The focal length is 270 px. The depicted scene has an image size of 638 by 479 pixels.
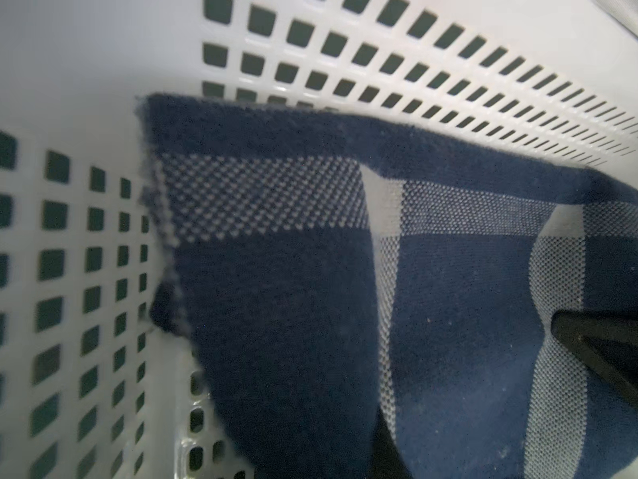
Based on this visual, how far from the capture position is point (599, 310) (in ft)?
0.448

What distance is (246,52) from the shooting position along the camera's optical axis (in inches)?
2.89

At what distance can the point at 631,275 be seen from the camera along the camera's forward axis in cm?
13.4

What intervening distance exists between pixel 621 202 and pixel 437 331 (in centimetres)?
13.9

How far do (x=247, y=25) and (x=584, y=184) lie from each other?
19.2 cm

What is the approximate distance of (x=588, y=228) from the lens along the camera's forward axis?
0.144 meters

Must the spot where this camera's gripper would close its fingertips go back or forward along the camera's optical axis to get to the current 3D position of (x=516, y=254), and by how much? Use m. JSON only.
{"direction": "forward", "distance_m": 0.043}

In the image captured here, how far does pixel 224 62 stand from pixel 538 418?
0.687ft

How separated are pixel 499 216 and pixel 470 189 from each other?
26mm

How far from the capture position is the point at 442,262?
0.388 ft

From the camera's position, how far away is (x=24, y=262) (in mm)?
55

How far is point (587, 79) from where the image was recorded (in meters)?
0.095

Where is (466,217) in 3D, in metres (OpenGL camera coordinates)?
(0.070, 0.010, -0.122)

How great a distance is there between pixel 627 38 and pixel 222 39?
127 millimetres

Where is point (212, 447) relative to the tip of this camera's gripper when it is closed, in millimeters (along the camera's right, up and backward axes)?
(-56, -42, -35)

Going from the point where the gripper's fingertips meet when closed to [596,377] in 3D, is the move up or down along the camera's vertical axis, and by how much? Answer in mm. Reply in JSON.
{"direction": "down", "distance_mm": 21}

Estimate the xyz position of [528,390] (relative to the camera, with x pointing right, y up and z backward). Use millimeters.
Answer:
(115, -77, -139)

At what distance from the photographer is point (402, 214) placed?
10.9 cm

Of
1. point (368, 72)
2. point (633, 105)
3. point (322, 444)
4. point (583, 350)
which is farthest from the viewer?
point (583, 350)

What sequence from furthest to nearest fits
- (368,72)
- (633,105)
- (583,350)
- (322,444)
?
(583,350) → (633,105) → (368,72) → (322,444)

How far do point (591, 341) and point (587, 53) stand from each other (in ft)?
0.432

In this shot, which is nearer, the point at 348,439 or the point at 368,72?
the point at 348,439

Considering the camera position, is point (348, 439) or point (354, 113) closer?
point (348, 439)

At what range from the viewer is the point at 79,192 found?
0.221 ft

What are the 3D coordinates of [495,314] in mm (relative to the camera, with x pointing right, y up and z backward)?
(90, -36, -130)

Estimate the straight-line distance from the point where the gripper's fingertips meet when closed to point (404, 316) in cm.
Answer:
3.8

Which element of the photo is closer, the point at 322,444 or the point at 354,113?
the point at 322,444
